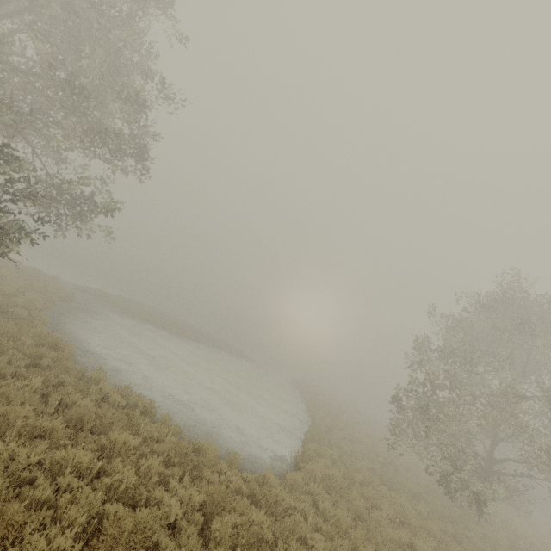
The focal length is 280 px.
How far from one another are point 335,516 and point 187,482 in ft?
15.3

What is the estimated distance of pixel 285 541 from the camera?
6105mm

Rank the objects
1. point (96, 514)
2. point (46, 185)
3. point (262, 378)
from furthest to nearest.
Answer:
point (262, 378) > point (46, 185) > point (96, 514)

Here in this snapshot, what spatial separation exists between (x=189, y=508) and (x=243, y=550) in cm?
126

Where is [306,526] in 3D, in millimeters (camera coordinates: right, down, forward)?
(776, 6195, 6801)

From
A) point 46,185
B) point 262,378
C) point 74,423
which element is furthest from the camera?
point 262,378

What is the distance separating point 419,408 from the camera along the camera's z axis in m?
15.1

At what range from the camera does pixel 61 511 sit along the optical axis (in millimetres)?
4188

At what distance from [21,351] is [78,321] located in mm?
9589

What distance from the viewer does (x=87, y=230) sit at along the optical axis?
520 inches

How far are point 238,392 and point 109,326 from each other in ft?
35.7

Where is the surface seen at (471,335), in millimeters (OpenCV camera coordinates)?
(11619, 3550, 16344)

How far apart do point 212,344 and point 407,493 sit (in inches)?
1270

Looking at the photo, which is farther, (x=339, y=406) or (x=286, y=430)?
(x=339, y=406)

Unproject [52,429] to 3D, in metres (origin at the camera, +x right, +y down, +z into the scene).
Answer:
(-4.80, 3.30, 5.91)

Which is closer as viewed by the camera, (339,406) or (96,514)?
(96,514)

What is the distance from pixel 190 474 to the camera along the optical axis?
7191mm

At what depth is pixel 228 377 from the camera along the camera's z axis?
975 inches

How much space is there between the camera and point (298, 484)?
8.70 meters

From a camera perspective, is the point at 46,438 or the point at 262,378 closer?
the point at 46,438

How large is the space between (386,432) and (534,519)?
537 inches

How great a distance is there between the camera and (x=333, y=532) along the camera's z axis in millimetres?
7203
